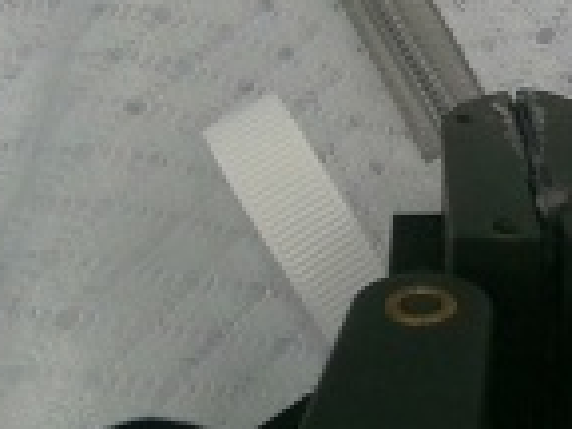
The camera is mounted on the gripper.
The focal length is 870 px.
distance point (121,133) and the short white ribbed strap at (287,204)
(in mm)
28 millimetres.
